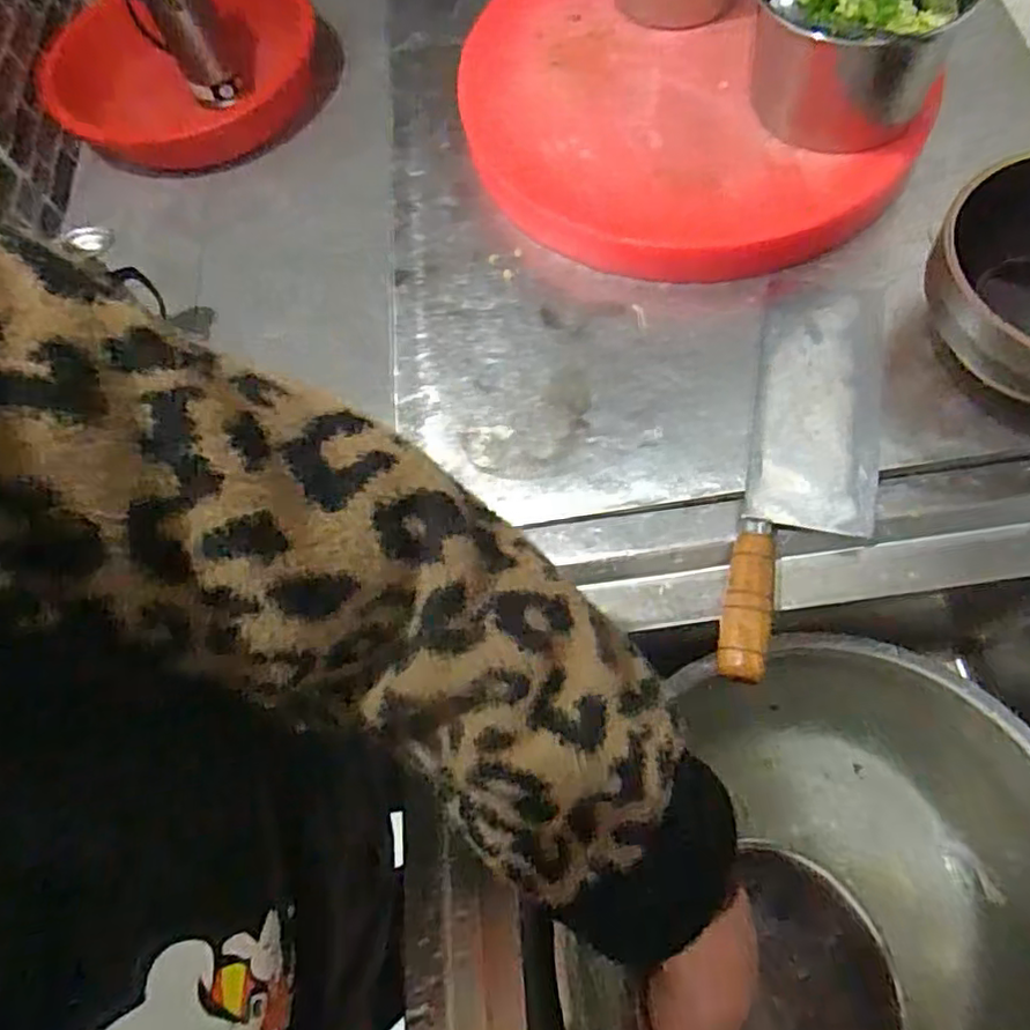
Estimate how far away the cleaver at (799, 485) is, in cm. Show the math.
Edge pixels: (816, 287), (759, 682)
Actual size ≈ 27.5 cm
Size in pixels = √((816 - 759)² + (682 - 287)²) = 399 px
Focal length ≈ 720 px
Depth = focal length · actual size / size in pixels = 720 · 27.5 / 399 = 49.6 cm
